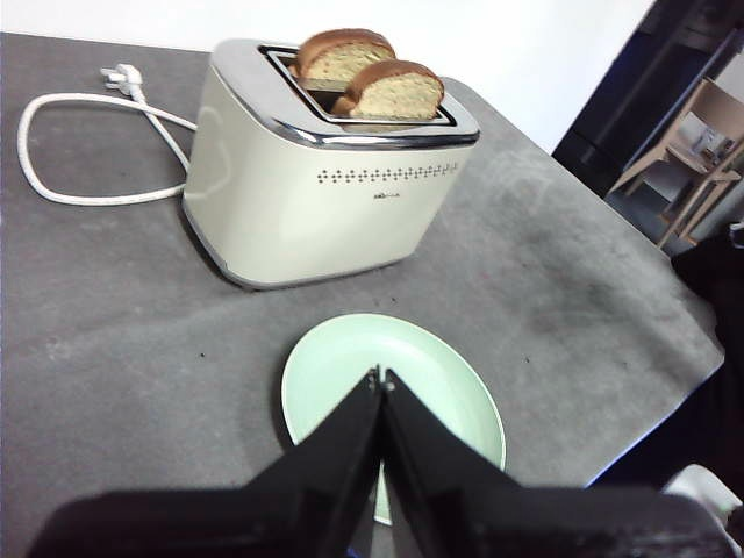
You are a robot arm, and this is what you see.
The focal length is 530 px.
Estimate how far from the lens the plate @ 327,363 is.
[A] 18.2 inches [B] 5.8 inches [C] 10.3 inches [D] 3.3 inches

[A] 18.2 inches

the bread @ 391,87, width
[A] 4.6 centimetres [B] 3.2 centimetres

[A] 4.6 centimetres

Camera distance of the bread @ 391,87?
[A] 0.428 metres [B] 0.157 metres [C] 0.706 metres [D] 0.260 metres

[A] 0.428 metres

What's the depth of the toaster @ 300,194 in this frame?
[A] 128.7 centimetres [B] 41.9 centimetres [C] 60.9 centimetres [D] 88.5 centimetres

[B] 41.9 centimetres

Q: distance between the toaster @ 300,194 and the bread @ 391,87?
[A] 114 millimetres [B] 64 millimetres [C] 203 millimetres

[A] 114 millimetres

